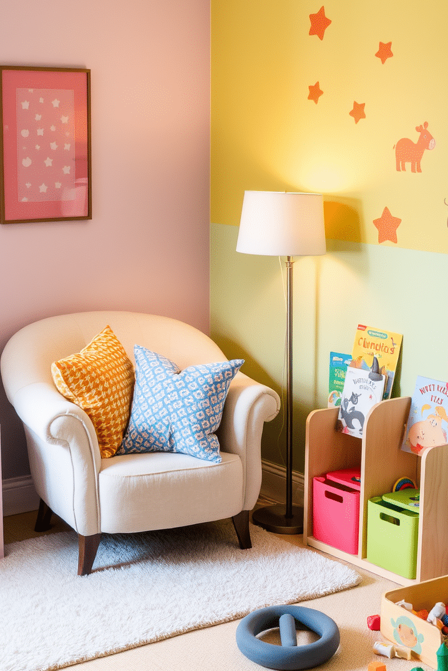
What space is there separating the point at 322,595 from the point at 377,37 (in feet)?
6.40

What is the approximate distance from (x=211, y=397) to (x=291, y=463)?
56cm

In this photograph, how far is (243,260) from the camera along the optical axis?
13.1 feet

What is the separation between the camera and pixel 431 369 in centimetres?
321

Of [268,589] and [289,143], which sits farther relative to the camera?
[289,143]

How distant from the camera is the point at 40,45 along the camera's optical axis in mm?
3581

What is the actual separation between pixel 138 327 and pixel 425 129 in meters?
1.38

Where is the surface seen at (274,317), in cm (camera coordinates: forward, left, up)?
(387, -22, 8)

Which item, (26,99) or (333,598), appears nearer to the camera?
(333,598)

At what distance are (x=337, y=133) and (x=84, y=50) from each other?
3.57 feet

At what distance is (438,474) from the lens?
2969mm

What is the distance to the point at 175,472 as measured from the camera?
122 inches

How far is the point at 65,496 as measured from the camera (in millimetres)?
3137

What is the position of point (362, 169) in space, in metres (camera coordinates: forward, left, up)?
(3.39, -0.51, 0.61)

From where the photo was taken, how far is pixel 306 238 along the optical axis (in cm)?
335

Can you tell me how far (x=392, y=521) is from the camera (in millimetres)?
3167

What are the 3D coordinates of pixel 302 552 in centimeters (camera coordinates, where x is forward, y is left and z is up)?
(333, -29, -80)

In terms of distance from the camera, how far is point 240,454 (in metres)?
3.31

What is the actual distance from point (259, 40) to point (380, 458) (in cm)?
179

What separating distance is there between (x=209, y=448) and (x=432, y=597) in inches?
35.3
